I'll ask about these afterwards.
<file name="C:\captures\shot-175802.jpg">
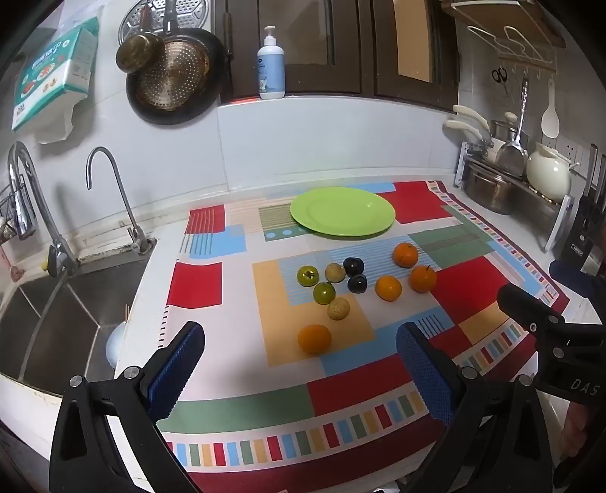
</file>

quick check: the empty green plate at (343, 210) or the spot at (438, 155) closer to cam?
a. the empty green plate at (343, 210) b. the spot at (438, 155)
a. the empty green plate at (343, 210)
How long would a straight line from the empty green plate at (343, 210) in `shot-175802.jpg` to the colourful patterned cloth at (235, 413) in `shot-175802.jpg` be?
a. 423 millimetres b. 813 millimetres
a. 423 millimetres
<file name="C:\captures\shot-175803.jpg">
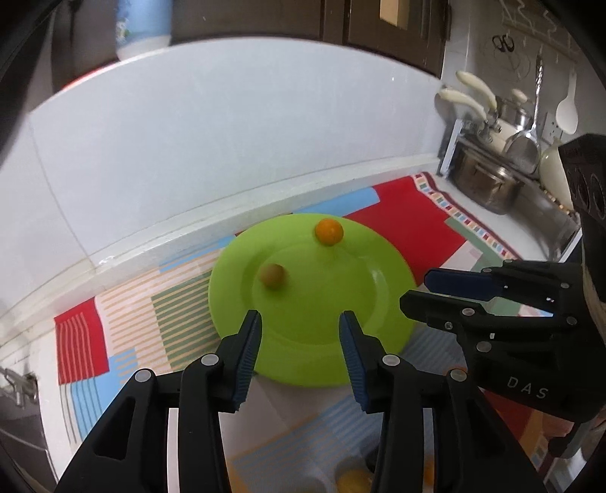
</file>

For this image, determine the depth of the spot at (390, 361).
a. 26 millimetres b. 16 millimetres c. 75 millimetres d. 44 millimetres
c. 75 millimetres
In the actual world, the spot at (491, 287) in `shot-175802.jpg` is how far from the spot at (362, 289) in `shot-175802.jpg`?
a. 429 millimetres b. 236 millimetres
b. 236 millimetres
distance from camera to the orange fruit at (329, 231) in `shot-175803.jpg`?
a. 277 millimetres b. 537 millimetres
a. 277 millimetres
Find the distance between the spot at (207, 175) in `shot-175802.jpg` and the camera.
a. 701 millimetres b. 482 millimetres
b. 482 millimetres
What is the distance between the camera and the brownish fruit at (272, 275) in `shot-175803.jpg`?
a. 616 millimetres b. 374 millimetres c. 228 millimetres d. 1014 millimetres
c. 228 millimetres
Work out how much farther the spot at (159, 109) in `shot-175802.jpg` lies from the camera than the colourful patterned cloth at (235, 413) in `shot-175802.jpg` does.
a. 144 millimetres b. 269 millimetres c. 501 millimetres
a. 144 millimetres
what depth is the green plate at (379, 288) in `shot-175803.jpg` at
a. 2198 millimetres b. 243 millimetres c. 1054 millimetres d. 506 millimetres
b. 243 millimetres
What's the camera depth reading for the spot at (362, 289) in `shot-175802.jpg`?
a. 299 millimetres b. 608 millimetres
a. 299 millimetres
